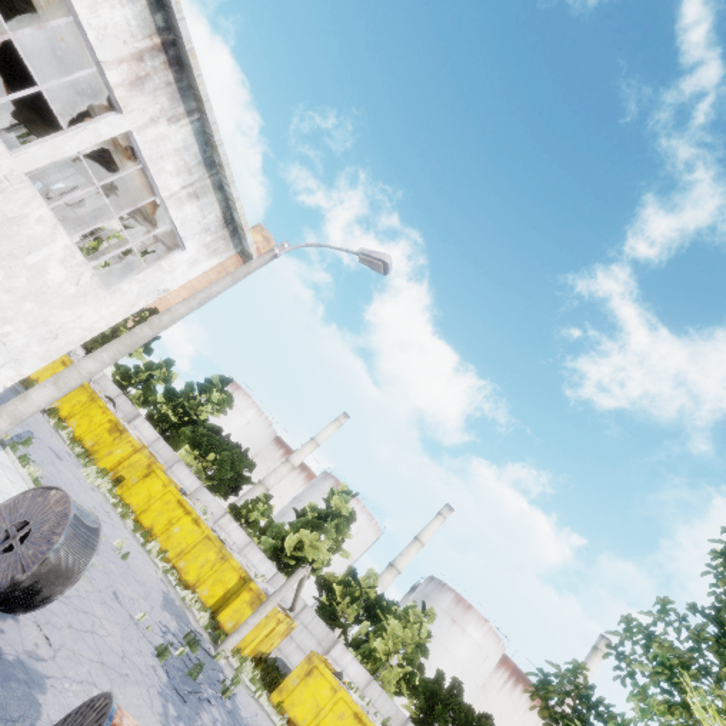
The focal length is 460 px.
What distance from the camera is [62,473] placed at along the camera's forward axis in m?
20.2

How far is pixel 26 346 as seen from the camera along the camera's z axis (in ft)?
43.3

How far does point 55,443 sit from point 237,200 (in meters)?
17.1

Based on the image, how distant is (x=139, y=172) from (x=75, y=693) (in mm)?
14356

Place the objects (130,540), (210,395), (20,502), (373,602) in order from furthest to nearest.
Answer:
(210,395), (373,602), (130,540), (20,502)

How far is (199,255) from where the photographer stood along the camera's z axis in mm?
15491

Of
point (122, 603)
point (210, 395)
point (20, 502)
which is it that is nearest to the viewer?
point (20, 502)

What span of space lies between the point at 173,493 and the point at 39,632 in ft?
57.1

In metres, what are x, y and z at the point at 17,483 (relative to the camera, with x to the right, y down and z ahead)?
(-10.58, 3.80, 14.62)

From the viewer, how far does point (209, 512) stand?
32.5 metres

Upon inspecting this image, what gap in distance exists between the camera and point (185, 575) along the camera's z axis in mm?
23150

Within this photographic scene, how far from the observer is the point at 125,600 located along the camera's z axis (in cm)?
1422

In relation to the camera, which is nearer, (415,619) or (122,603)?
(122,603)

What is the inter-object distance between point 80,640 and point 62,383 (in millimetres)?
5757

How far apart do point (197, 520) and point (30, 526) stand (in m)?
17.4

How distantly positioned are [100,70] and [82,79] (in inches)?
116

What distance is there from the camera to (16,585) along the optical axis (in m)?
7.76

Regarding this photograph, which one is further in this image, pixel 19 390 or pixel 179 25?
pixel 19 390

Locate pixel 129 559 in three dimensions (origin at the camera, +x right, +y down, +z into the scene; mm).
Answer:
(-9350, 7991, 18596)

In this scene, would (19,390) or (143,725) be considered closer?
(143,725)

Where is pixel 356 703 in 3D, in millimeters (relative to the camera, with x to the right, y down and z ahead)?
(-262, 15111, 19304)

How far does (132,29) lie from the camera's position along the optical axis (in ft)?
36.3

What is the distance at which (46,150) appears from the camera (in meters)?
11.2
